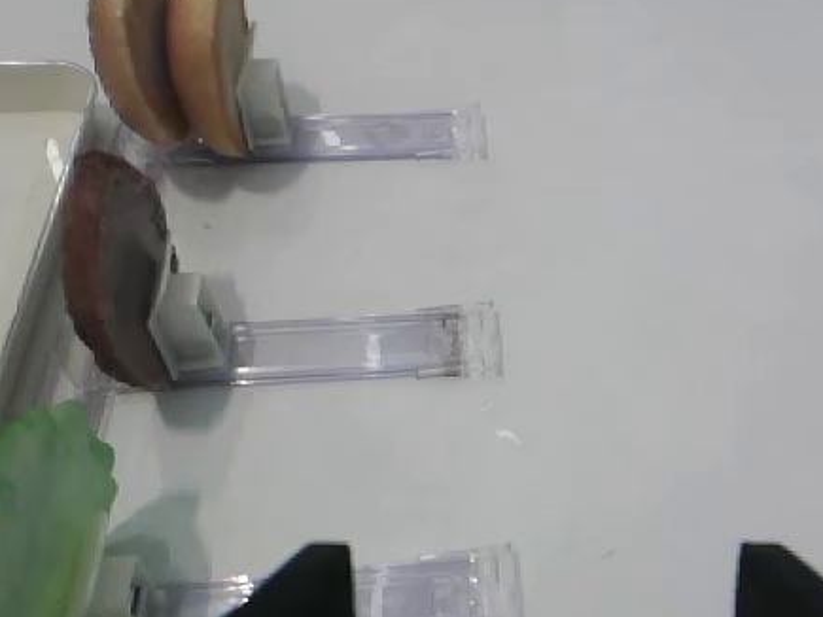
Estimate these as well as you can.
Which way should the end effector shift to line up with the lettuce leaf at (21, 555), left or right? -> left
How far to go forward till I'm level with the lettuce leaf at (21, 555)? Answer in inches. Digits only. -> 4.8
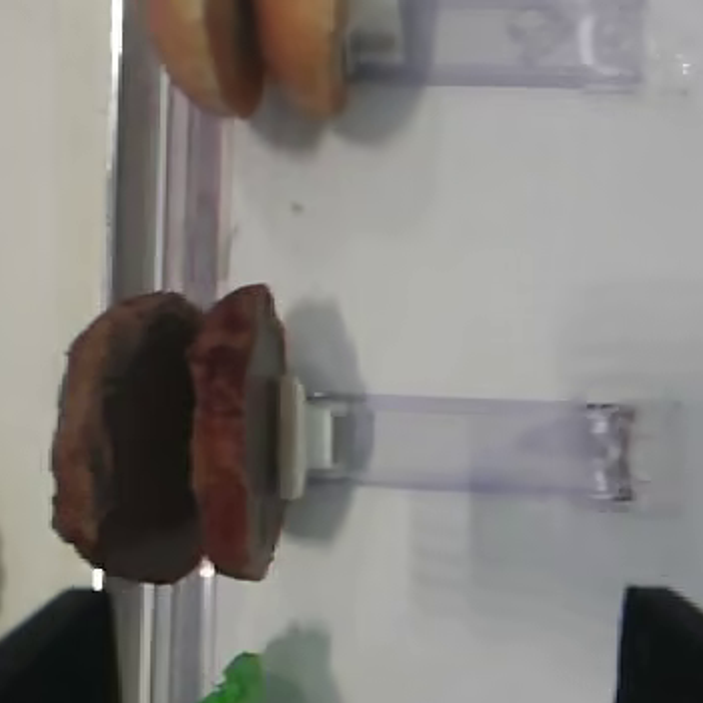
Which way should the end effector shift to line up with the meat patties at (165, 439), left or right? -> left
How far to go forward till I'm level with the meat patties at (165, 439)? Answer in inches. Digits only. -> 6.9
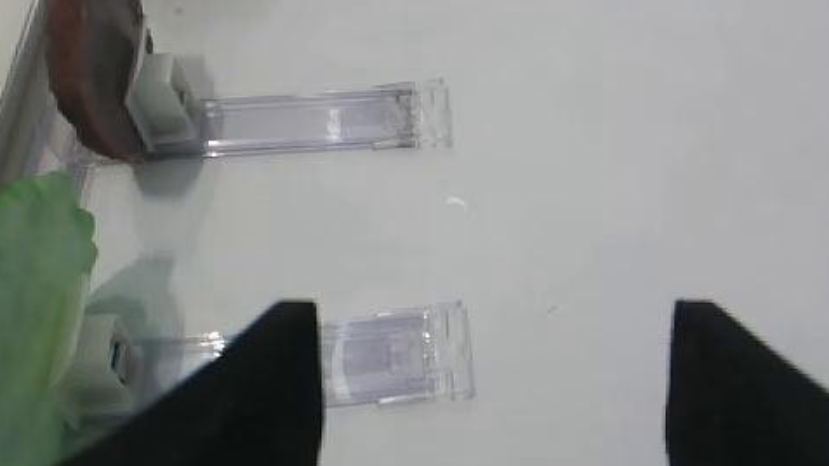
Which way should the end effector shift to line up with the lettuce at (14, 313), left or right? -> left
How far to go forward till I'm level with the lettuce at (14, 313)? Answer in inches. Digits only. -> 4.9
